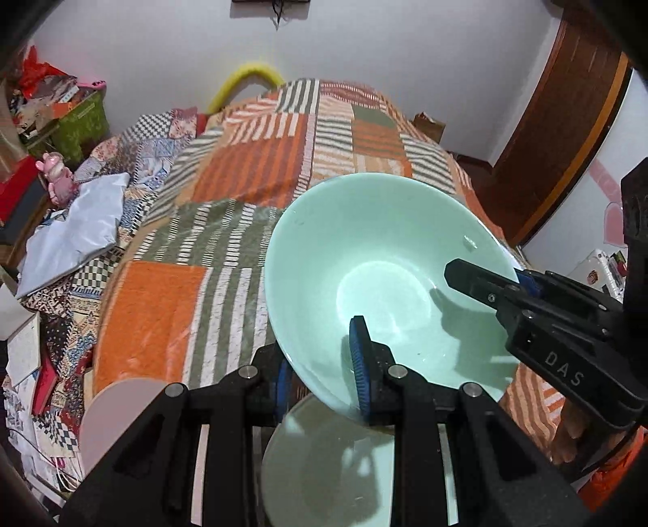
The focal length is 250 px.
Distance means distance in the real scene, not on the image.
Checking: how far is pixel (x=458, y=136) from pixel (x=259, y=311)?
~213.4 centimeters
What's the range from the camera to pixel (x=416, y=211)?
~15.4 centimeters
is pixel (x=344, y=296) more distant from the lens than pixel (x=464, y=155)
No
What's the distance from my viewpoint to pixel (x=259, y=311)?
~24.1 centimeters
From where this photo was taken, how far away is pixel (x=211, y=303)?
~23.7 centimeters
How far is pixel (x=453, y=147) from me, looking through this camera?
~175.1 centimeters
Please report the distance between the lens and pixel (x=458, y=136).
~165.3 centimeters
